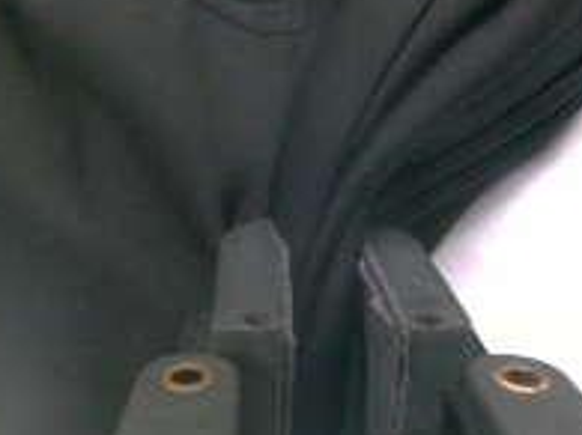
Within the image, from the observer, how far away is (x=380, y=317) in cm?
8.4

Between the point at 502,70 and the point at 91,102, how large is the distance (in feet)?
0.328

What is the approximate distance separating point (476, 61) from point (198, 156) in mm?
61

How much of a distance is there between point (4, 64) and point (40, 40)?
0.012m

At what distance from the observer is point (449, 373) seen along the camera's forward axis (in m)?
0.077

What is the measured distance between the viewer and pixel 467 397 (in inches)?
2.72

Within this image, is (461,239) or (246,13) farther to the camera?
(246,13)

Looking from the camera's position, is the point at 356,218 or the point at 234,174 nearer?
the point at 356,218

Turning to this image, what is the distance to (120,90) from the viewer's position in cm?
16.2

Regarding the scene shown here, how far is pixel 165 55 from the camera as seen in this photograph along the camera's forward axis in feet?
0.542

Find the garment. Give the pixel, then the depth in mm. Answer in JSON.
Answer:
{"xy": [70, 150], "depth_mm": 161}

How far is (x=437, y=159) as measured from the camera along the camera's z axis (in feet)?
0.392

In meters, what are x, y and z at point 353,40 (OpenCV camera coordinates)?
(0.013, -0.037, 0.136)

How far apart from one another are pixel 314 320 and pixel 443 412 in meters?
0.025

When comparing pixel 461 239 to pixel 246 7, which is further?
pixel 246 7

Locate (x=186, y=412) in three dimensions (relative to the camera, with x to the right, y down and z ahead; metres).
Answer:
(-0.011, 0.020, 0.064)

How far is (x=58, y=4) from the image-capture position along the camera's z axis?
175mm

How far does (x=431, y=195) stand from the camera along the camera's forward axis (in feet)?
0.389
